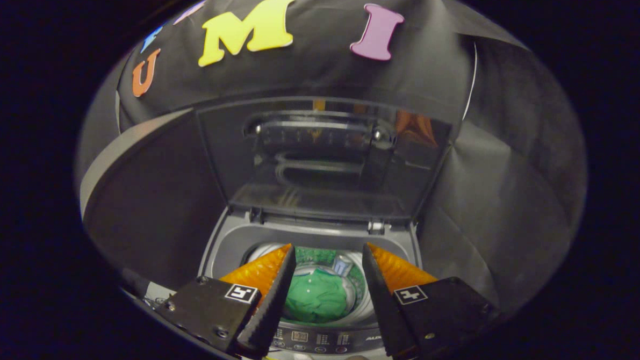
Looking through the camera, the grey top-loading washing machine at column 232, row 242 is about 11.4 inches away.
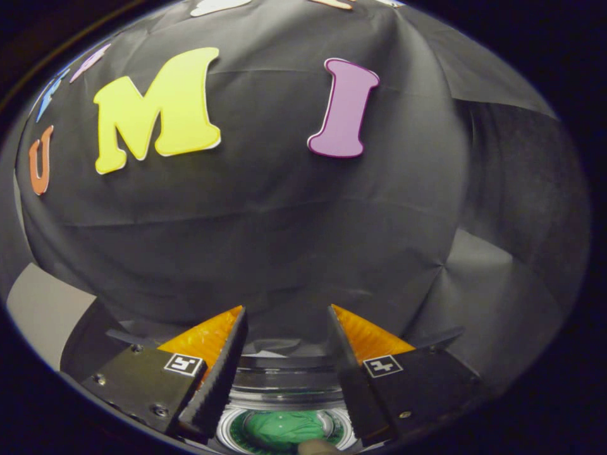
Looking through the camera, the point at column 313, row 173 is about 17.7 inches away.
